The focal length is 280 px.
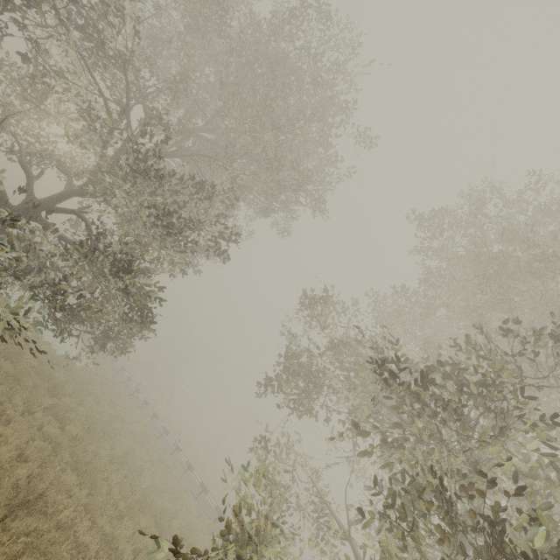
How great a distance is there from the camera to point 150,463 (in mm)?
15336

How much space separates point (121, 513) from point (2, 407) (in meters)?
4.59

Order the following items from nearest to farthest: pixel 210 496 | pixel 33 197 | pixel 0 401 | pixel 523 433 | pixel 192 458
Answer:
pixel 523 433
pixel 0 401
pixel 33 197
pixel 210 496
pixel 192 458

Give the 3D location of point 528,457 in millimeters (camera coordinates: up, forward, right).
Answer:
(-3453, 5457, 4835)

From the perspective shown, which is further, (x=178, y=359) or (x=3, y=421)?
(x=178, y=359)

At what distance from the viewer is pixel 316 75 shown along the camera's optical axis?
12.1 meters

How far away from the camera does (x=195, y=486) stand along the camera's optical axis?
2108 centimetres

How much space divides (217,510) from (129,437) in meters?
8.33

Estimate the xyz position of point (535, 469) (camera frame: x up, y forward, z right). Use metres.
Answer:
(-3.33, 4.92, 4.48)

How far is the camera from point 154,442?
19.5 meters

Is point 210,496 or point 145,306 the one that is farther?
point 210,496

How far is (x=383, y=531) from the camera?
33.8ft

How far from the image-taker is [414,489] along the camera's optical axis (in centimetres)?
386

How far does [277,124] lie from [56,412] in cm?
1359

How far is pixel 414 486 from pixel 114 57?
1247 cm

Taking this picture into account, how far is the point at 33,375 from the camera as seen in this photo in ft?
35.6

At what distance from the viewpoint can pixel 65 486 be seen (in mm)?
7398

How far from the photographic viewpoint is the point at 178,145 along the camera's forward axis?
12.6m

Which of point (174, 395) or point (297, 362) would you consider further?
point (174, 395)

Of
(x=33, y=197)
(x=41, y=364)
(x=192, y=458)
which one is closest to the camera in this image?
(x=33, y=197)
